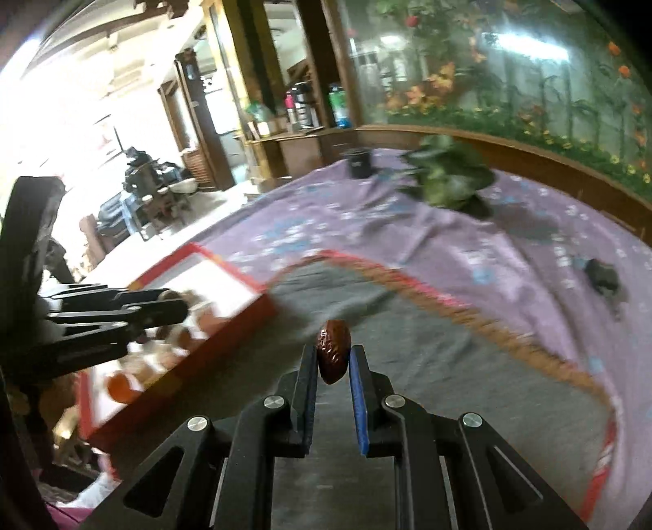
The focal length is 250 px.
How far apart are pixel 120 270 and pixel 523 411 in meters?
3.52

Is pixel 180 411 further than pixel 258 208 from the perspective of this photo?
No

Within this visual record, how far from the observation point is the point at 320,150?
1.41m

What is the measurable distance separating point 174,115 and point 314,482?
5264 millimetres

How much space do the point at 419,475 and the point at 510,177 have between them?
616 mm

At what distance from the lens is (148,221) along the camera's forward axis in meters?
2.89

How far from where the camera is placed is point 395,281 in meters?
0.25

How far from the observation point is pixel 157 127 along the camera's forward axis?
10.103 feet

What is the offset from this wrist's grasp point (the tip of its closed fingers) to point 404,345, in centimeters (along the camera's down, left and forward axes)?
(1.0, -6.3, 7.2)

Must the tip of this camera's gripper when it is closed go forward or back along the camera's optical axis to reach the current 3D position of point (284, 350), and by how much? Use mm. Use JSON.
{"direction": "forward", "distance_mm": 91}

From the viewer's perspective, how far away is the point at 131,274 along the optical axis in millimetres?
2153

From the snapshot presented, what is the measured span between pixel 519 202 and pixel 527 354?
33.8 centimetres

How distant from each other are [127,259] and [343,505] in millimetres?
3662

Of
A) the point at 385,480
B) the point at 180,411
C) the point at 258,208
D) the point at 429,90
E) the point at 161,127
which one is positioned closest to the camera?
the point at 385,480

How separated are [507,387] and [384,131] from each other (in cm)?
143.6

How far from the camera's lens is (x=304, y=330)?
23.2 centimetres

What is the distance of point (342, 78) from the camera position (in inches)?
43.30

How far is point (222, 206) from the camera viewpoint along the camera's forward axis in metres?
2.89

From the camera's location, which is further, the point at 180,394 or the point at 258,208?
the point at 258,208

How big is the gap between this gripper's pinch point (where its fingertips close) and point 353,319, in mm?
104

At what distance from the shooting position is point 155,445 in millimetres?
156

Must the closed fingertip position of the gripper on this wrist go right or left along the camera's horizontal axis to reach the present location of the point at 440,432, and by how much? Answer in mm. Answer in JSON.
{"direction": "right", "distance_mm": 34}

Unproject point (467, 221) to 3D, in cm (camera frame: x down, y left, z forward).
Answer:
(-9.5, -19.4, 30.4)

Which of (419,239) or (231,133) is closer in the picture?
(419,239)

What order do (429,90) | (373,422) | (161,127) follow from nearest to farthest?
(373,422) < (429,90) < (161,127)

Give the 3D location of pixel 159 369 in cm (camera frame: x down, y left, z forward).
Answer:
(8.4, 17.9, 21.3)

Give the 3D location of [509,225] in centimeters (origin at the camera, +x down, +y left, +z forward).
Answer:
(-9.8, -27.2, 29.9)
